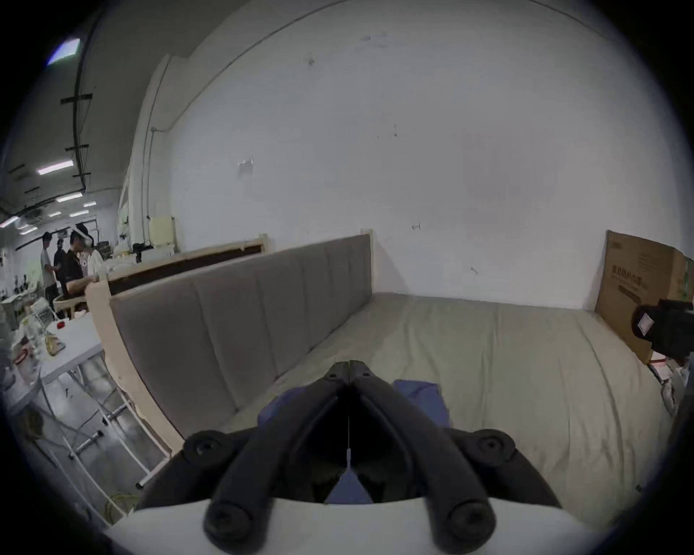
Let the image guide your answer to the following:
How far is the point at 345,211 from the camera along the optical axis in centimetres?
122.1

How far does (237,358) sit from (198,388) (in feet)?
0.395

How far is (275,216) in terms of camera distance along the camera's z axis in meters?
1.472

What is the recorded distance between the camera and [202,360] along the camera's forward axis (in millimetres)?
334

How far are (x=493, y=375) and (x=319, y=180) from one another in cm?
135.4

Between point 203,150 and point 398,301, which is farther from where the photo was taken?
point 203,150

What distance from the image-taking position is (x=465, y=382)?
462 millimetres

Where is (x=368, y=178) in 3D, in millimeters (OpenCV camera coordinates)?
(123, -580, 1103)

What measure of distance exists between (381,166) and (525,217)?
0.844 meters

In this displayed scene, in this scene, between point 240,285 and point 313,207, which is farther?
point 313,207

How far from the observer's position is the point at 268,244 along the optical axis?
61.73 inches

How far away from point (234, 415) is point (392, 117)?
1.477 meters

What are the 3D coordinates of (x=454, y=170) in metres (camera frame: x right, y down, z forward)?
(0.559, -0.564, 0.884)

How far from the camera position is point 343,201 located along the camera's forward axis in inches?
47.56

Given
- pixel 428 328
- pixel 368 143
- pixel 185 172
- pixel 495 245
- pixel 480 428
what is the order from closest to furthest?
1. pixel 480 428
2. pixel 428 328
3. pixel 495 245
4. pixel 368 143
5. pixel 185 172

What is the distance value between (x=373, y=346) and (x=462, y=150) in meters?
1.050

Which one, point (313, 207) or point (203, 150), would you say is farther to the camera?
point (203, 150)

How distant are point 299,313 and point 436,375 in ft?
1.469

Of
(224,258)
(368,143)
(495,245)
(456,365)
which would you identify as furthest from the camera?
(224,258)

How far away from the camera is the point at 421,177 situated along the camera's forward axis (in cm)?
97.4

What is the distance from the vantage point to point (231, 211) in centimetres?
170.6

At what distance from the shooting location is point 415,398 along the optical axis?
43.4cm

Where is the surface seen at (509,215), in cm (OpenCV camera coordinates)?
(83.9, -32.5, 81.4)
